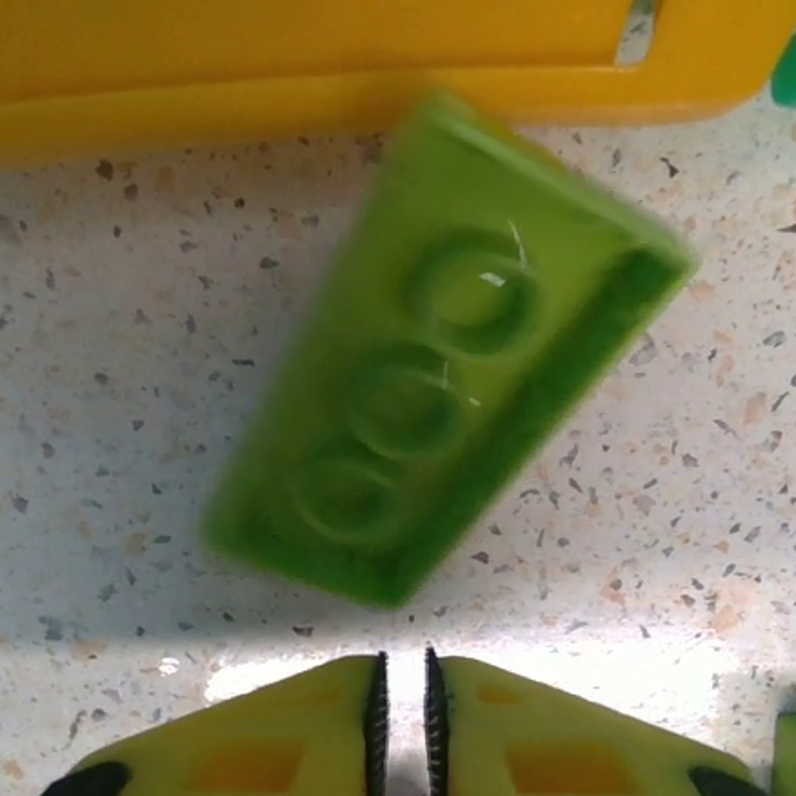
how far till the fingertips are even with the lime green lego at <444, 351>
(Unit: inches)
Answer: 0.5 in
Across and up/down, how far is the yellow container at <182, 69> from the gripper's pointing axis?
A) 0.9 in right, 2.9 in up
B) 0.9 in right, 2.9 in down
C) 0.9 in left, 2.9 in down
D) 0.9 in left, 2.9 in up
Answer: D
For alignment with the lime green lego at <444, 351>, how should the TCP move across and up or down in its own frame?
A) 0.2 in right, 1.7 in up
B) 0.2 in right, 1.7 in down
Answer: A
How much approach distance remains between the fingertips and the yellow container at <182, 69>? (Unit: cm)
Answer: 1.0 cm
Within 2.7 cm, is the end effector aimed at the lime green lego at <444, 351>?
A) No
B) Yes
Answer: A
